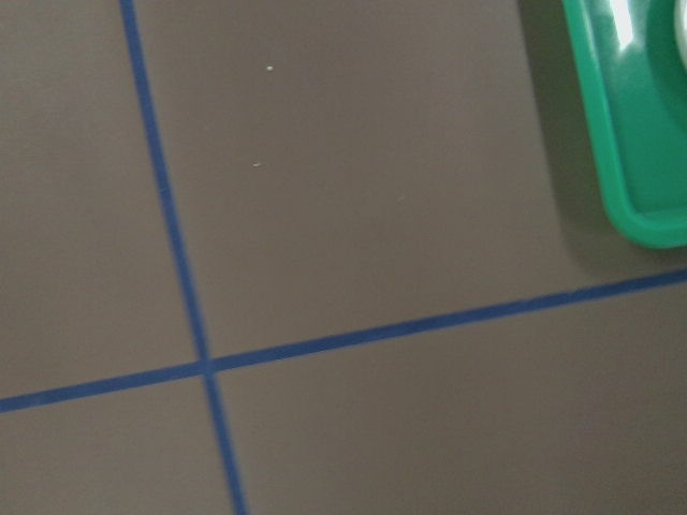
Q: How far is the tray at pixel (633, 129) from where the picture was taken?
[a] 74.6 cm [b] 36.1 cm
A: b
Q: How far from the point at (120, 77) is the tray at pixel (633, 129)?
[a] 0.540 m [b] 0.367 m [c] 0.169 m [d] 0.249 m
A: b
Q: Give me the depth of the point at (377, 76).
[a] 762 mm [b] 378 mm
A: b
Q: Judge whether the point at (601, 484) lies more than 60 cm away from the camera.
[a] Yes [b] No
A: b
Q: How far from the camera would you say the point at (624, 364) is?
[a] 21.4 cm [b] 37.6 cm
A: b
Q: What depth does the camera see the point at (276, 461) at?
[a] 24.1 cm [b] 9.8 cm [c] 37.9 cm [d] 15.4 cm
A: c
